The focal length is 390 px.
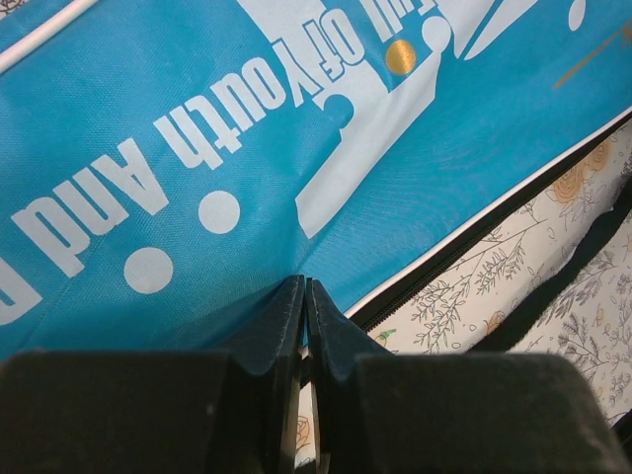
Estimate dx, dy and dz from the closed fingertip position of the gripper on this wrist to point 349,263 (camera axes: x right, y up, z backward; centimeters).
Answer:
(1.8, 0.9, -0.9)

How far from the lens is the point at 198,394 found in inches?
1.49

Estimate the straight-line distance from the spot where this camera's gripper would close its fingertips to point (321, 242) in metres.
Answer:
0.018

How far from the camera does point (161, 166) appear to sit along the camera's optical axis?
11.2cm

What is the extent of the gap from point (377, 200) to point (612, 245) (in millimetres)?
249

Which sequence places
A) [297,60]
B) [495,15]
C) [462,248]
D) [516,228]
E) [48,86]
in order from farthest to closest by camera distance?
1. [516,228]
2. [462,248]
3. [495,15]
4. [297,60]
5. [48,86]

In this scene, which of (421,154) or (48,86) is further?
(421,154)

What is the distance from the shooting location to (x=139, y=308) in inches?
4.60

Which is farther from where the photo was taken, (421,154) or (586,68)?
(586,68)

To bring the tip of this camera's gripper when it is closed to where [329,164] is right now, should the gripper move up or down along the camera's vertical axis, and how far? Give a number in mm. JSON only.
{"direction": "up", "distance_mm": 45}

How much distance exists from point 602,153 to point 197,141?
0.964 ft

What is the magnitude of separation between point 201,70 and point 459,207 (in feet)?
0.432

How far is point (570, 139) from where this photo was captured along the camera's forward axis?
219 millimetres

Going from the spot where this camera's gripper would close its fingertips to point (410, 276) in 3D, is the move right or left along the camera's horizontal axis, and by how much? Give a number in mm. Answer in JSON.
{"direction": "right", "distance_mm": 49}

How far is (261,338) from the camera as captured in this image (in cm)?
8.9

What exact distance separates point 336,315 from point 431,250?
0.091 metres

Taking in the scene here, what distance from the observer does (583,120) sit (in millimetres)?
222

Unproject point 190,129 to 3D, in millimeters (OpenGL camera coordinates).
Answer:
(-35, 32, -113)

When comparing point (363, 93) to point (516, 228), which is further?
point (516, 228)

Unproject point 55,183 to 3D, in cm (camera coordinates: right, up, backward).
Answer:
(-6.8, 1.5, -10.3)

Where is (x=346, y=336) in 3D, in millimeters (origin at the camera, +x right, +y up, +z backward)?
(9, -22, -91)

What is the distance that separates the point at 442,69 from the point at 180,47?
10.4cm

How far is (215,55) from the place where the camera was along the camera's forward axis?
0.113 m

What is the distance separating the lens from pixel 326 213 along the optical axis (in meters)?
0.145

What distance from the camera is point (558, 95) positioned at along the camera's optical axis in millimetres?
207

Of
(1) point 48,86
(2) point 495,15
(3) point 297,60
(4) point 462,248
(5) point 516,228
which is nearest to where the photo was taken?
(1) point 48,86

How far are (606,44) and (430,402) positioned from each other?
27.7 cm
